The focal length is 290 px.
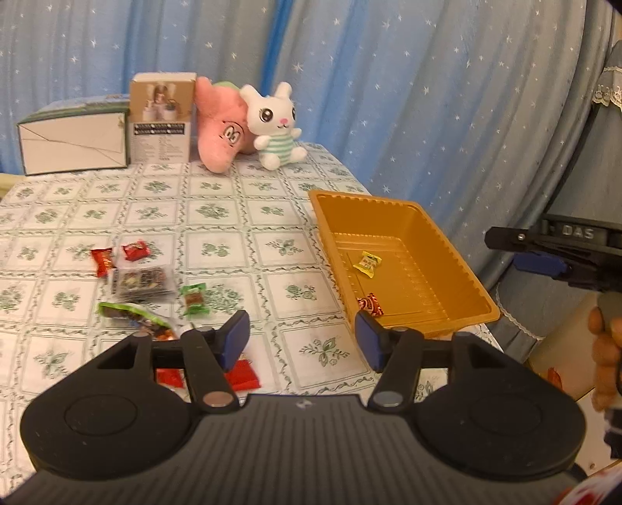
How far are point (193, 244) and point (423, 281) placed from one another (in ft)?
1.16

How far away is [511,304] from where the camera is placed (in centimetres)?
100.5

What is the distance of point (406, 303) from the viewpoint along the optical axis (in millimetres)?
388

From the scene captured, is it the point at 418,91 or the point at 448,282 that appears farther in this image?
the point at 418,91

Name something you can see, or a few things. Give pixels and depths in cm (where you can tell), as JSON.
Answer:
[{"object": "orange tray", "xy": [463, 268], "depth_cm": 37.4}, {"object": "pink plush", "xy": [220, 124], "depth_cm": 54.9}, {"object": "yellow candy", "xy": [366, 264], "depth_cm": 41.6}, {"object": "red snack packet", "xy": [370, 305]}, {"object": "white bunny plush", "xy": [272, 124], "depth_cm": 55.4}, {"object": "small box", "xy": [161, 117], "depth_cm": 48.6}]

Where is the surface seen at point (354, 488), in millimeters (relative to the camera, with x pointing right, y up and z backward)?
(9, -41, -36)

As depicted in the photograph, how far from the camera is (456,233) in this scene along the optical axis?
1.12 m

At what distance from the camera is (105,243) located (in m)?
0.34

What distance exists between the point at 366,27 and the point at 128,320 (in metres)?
0.88

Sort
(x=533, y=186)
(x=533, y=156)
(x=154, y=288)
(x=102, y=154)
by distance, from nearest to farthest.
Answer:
(x=154, y=288), (x=102, y=154), (x=533, y=156), (x=533, y=186)

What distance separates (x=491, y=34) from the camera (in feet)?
1.99

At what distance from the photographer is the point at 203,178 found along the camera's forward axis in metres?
0.53

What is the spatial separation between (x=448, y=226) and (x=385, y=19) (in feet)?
2.79

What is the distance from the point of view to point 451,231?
113.1 cm

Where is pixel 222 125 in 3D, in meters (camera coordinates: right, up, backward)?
(-0.169, 0.250, -0.549)

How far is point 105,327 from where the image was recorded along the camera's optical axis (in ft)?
0.83

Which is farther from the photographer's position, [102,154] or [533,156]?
[533,156]

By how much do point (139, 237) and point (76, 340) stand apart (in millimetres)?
181
